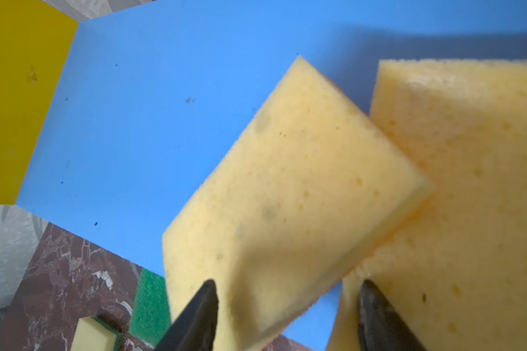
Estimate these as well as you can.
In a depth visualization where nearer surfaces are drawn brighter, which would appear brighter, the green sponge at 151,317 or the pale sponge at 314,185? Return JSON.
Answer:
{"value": "the pale sponge"}
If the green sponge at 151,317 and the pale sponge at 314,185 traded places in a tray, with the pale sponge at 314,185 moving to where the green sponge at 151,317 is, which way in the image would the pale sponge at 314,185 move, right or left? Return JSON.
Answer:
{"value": "left"}
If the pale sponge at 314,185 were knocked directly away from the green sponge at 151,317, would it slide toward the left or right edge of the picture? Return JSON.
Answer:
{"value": "right"}
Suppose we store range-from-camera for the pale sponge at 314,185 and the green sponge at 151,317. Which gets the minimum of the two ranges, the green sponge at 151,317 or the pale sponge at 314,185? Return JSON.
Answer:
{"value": "the pale sponge"}
